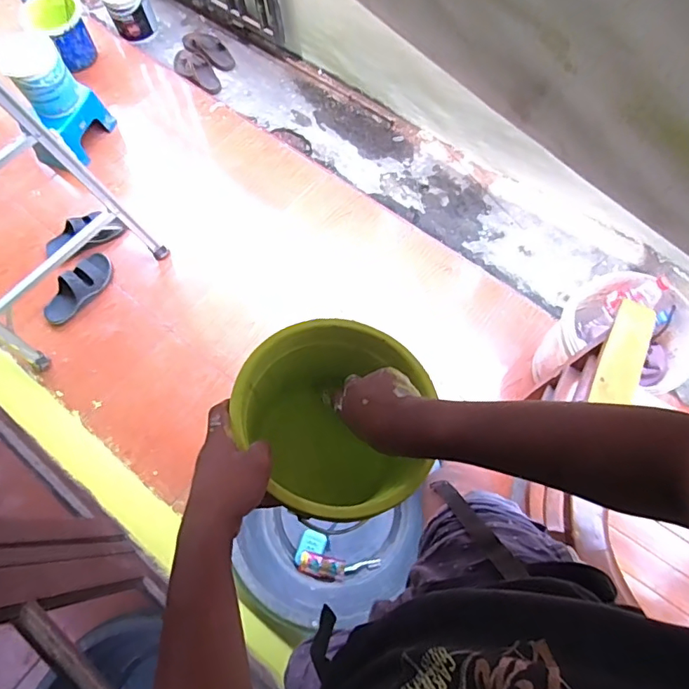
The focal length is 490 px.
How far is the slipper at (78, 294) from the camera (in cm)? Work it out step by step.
Opposite edges: (44, 316), (109, 259)
Actual size across the line of sight ≈ 28.6 cm
Apparent size = √((109 - 44)² + (316 - 259)²) = 86 px
Depth = focal length · actual size / apparent size = 490 · 28.6 / 86 = 163.0 cm
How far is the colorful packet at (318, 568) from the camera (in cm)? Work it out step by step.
Opposite edges: (299, 560), (344, 574)
Actual size across the line of sight ≈ 12.6 cm
Apparent size = √((344 - 299)² + (574 - 560)²) = 47 px
Depth = focal length · actual size / apparent size = 490 · 12.6 / 47 = 131.4 cm
